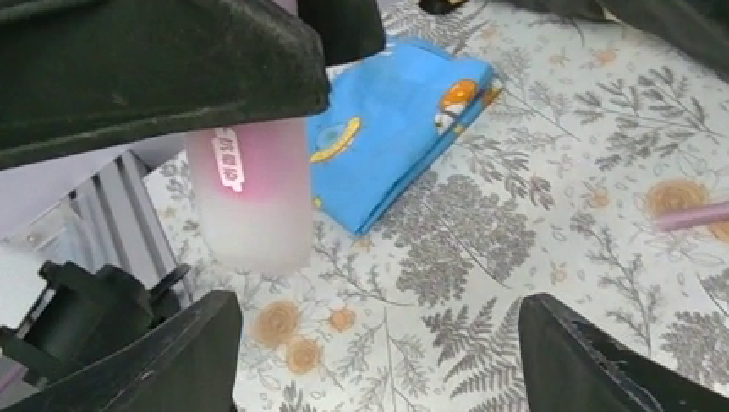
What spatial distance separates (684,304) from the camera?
0.45 metres

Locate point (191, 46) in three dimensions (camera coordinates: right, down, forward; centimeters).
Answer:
(-2.6, -2.4, 11.3)

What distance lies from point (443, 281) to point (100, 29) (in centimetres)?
43.0

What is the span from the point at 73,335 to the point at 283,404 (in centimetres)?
15.2

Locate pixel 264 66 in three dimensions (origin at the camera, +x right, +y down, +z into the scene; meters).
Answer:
(-0.015, -0.021, 0.111)

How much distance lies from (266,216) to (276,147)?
0.01 m

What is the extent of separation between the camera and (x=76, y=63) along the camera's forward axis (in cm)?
12.1

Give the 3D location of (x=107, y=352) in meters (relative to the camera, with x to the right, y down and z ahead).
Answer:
(-0.162, 0.093, 0.463)

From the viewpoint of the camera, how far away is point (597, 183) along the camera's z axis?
0.52 meters

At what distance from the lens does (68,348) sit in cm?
44.7

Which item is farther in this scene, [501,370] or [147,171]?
[147,171]

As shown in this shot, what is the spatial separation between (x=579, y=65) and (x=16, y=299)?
449 millimetres

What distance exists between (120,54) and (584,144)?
0.48 meters

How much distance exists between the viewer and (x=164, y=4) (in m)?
0.11

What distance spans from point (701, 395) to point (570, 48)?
22.07 inches

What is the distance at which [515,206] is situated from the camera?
54.1 centimetres

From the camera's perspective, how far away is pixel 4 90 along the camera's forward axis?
12.9 centimetres

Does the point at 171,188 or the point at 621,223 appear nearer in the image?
the point at 621,223

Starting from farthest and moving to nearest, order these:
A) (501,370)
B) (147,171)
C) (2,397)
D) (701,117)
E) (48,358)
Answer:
(147,171) → (2,397) → (701,117) → (501,370) → (48,358)

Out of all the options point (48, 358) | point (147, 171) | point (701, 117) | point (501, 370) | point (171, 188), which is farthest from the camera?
point (147, 171)

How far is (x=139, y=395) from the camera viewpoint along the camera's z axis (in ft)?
0.30

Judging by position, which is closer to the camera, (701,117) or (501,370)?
(501,370)

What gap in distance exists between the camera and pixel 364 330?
0.53 meters
